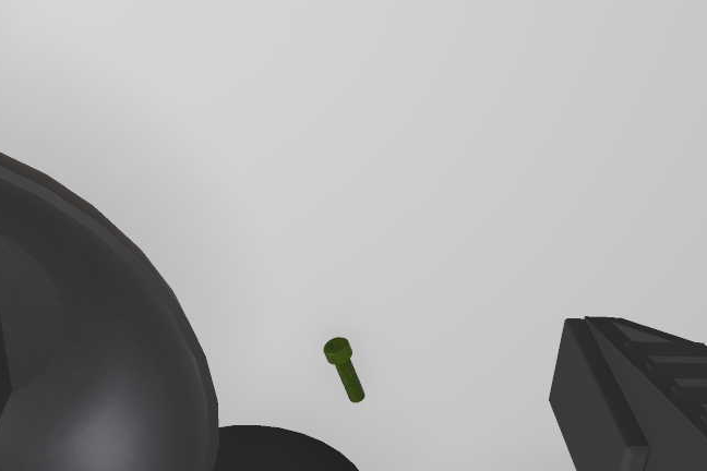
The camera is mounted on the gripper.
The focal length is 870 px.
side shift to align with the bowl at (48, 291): 3 inches left.
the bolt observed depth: 12 inches.
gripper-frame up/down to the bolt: 5 inches down.
